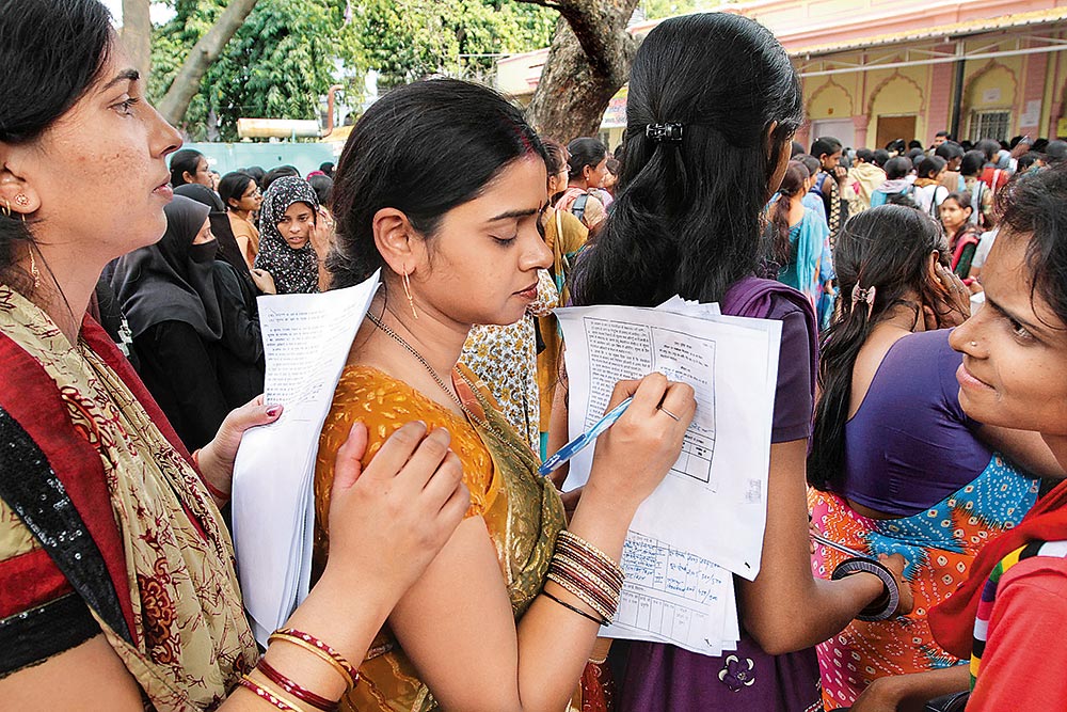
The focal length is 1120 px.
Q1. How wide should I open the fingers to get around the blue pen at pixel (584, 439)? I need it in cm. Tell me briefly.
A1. 1.0 centimeters, roughly.

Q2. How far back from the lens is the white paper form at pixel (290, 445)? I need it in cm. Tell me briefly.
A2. Close to 85.4 centimeters.

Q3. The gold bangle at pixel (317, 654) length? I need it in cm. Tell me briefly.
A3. Best guess, 6.5 centimeters.

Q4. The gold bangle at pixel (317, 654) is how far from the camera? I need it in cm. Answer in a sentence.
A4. I'd say 76.5 centimeters.

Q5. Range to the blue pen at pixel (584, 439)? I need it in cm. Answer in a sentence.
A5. It's roughly 90.0 centimeters from the lens.

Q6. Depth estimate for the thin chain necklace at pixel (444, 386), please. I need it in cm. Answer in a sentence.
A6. The depth is 98.9 centimeters.

